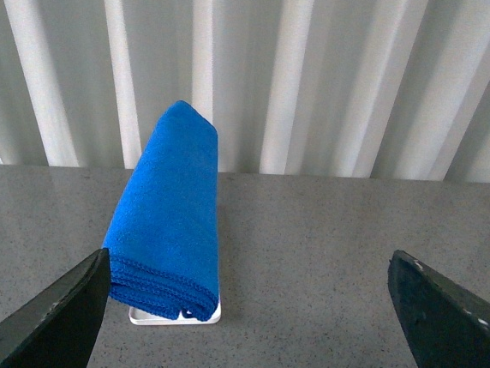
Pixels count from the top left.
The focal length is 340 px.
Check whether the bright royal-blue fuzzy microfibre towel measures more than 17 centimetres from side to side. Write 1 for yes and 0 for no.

0

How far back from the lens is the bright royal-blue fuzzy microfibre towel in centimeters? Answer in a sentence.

In camera coordinates, the bright royal-blue fuzzy microfibre towel has a depth of 27.8 centimetres.

